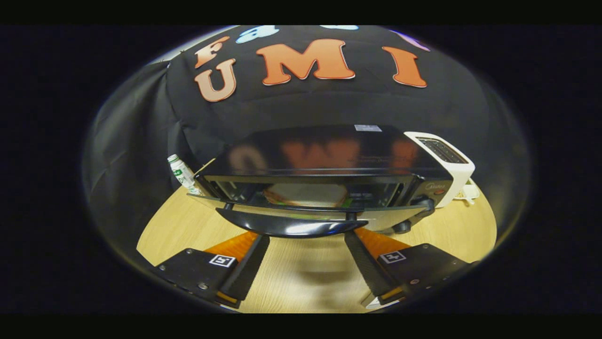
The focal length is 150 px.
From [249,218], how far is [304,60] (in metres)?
0.570

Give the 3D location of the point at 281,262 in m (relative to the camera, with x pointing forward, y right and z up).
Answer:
(0.267, -0.048, -0.202)

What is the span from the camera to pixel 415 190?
14.8 cm

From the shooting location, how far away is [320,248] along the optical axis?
284 mm

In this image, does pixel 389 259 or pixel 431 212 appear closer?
pixel 389 259

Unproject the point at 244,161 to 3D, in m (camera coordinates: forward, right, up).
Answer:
(0.238, -0.099, 0.027)

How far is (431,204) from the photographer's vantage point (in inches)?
5.96

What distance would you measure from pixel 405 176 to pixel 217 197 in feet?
1.010

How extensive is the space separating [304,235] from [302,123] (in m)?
0.590

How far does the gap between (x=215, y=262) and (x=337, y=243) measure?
27.1 centimetres

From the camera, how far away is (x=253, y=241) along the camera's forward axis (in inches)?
4.36

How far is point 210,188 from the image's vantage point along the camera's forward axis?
240 mm

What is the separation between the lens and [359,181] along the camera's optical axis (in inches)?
6.53

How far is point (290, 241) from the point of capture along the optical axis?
31.0 centimetres

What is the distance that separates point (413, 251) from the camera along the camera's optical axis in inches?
2.78

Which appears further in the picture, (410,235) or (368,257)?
(410,235)

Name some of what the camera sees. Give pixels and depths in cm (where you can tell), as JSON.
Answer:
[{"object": "black toaster oven", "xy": [324, 155]}, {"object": "green label", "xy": [179, 172], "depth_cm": 45.9}, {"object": "white pop-up toaster", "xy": [446, 157]}, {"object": "curved black handle", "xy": [291, 227]}]

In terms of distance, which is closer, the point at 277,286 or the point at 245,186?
the point at 277,286
